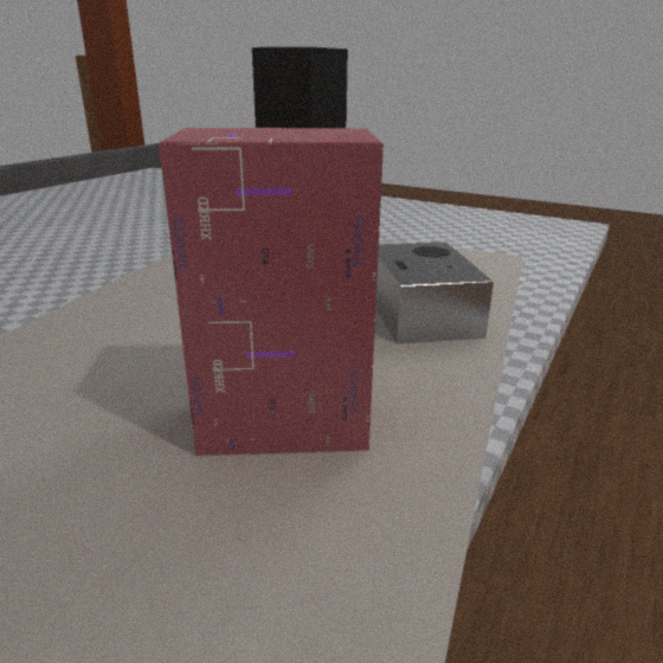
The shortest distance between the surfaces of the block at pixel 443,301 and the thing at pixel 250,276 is 9.2 cm.
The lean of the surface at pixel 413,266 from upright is 89°.
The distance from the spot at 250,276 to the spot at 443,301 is 22.8 cm.
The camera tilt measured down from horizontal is 26°.
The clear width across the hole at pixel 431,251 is 3.8 cm.
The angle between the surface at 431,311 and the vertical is 0°.
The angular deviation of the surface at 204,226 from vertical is 0°.
